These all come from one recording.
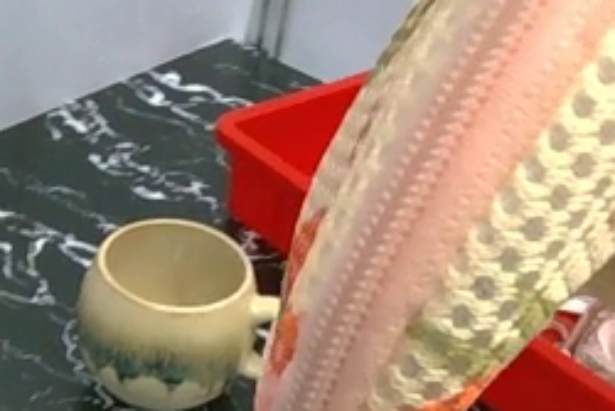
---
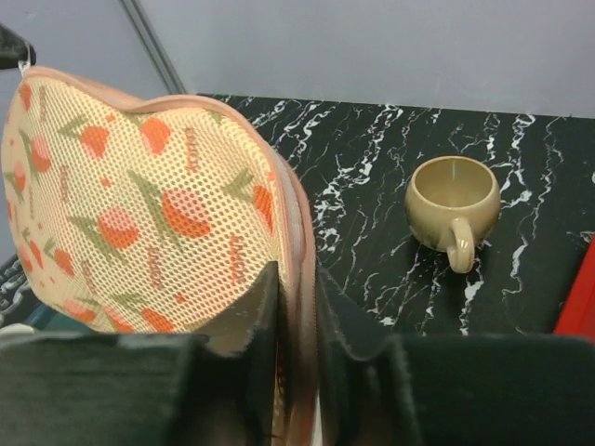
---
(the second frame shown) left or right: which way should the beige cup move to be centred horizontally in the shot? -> left
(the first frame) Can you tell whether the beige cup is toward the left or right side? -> left
